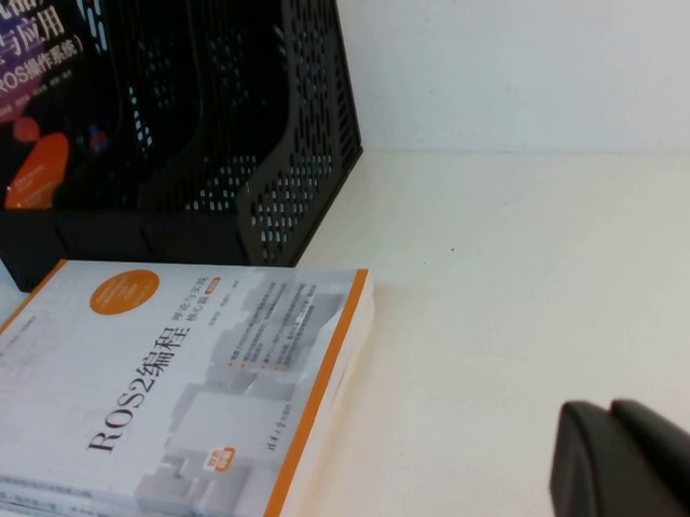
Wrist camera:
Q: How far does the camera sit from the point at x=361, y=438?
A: Roughly 39.5 centimetres.
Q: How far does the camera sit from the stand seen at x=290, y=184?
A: Roughly 52.9 centimetres.
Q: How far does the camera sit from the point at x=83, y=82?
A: Roughly 58.5 centimetres.
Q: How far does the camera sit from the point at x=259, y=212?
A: Roughly 48.0 centimetres.
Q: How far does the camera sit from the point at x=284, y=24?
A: Roughly 52.3 centimetres.
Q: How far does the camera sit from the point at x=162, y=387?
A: Roughly 39.4 centimetres.
